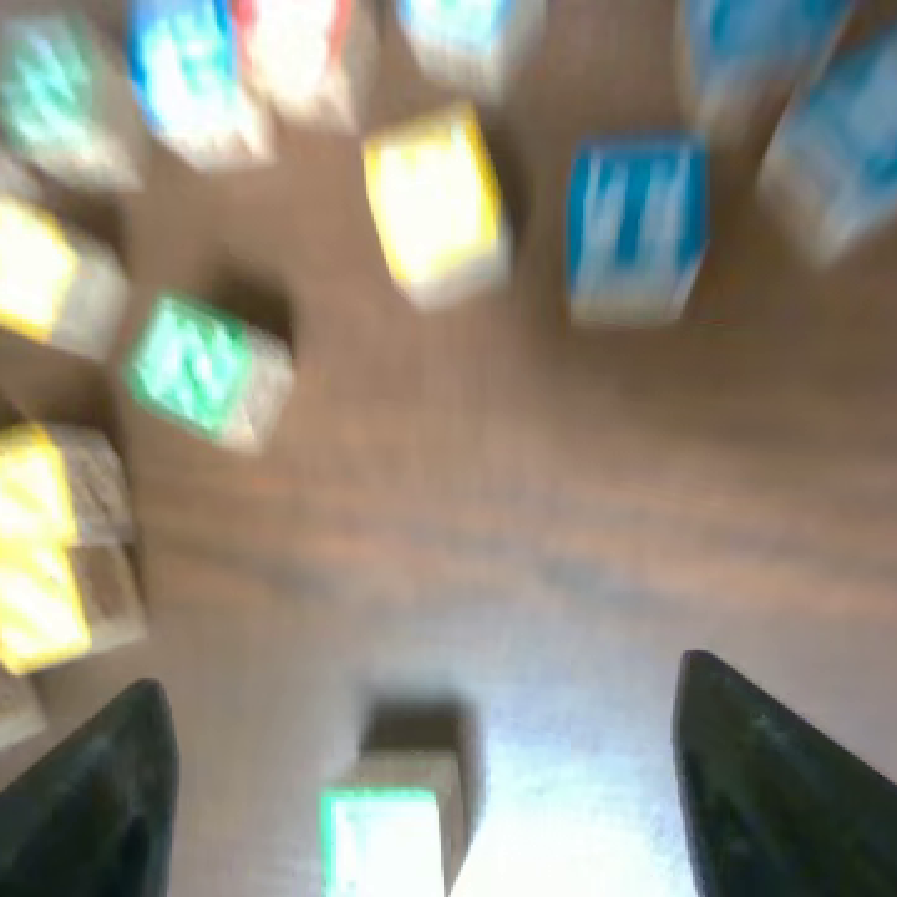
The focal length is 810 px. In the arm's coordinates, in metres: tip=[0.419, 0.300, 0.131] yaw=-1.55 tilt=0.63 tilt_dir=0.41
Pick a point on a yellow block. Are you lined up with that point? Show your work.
Yellow block: pixel (424, 158)
Where the gripper would land if it went straight down: (535, 643)
Offset right in the picture ≈ -0.022 m
Offset up in the picture ≈ 0.126 m
Picture right, in the arm's axes = (cos(yaw), sin(yaw)) = (cos(-1.55), sin(-1.55)) = (0.021, -1.000)
Picture up, in the arm's axes = (-sin(yaw), cos(yaw)) = (1.000, 0.021)
Move = offset right × picture right + offset up × picture up = -0.022 × (0.021, -1.000) + 0.126 × (1.000, 0.021) = (0.126, 0.025) m
Goal = tip + move = (0.419, 0.300) + (0.126, 0.025) = (0.545, 0.325) m
Distance to move = √(0.126² + 0.025²) = 0.128 m
Lined up (within 0.02 m)? 0.128 ≥ 0.02, so no
